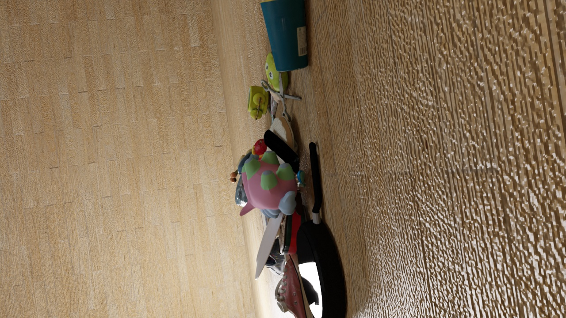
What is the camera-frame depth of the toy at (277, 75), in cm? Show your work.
Edges: (268, 52), (280, 91)
Physical size parallel to the image plane ≈ 9.2 cm
Size in the image = sqrt((280 - 268)^2 + (91 - 52)^2) = 41 px
Focal length ≈ 410 px
Distance from the camera = focal length * physical size / size in the image = 410 * 9.2 / 41 = 92.0 cm
